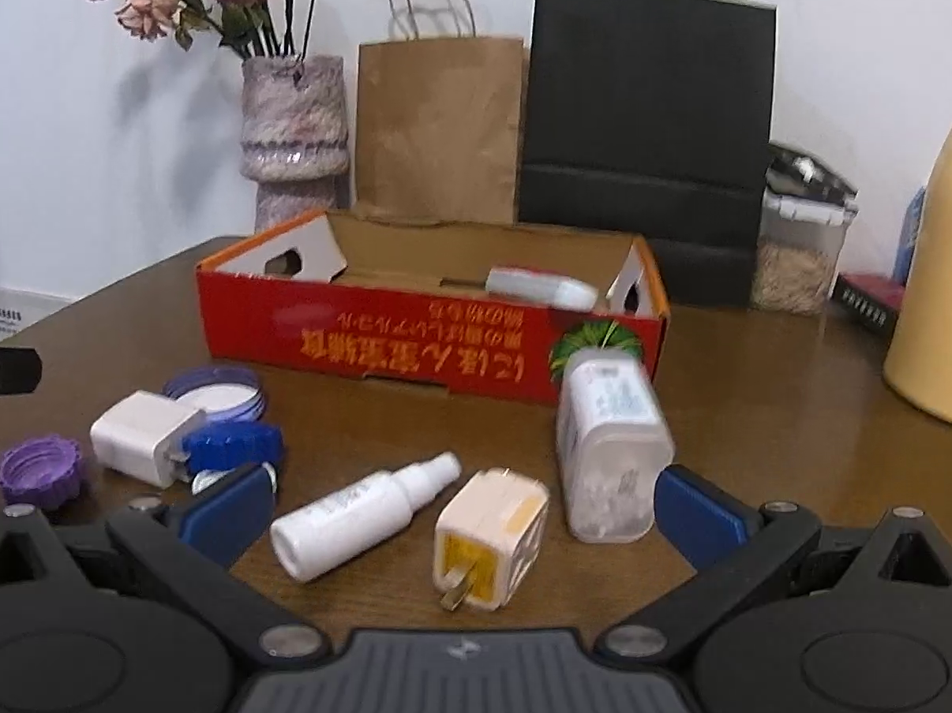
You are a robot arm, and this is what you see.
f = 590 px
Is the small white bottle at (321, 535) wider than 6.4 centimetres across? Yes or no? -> No
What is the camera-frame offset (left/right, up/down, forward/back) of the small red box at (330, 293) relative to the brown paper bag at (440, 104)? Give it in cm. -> Left: 5.9 centimetres, then down: 22.8 centimetres, then back: 24.6 centimetres
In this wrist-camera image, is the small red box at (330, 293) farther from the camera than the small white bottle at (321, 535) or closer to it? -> Farther
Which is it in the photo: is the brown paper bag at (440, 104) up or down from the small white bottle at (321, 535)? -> Up
